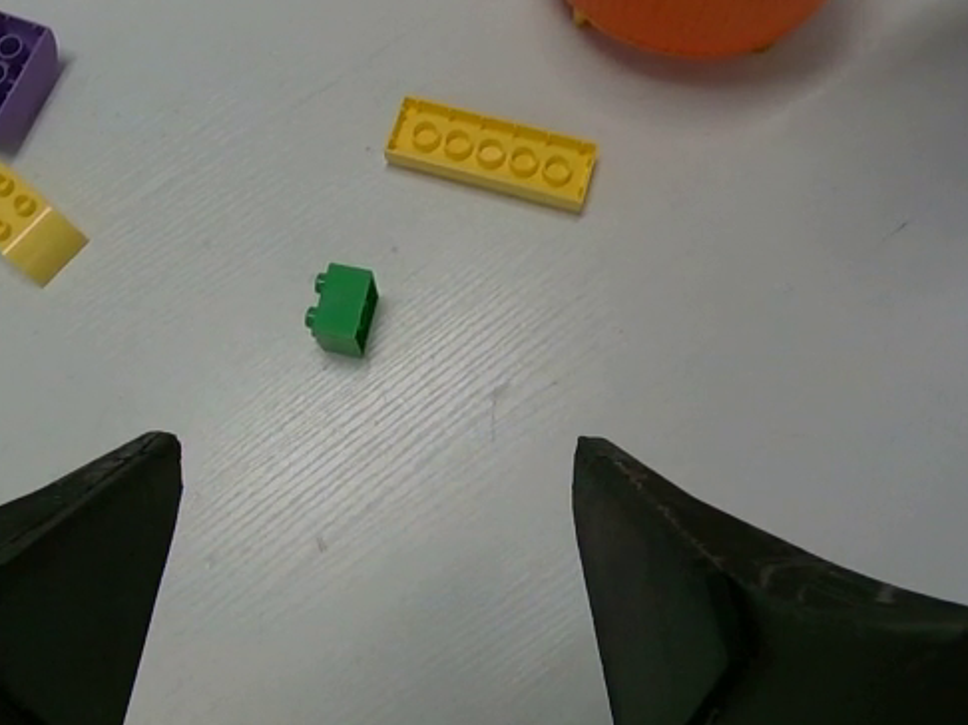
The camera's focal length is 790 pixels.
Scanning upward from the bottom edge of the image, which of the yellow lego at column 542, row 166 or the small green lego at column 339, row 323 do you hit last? the yellow lego
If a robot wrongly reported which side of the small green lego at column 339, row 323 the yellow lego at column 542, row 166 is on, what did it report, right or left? left
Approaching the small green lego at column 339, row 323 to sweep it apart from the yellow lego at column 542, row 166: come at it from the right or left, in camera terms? right
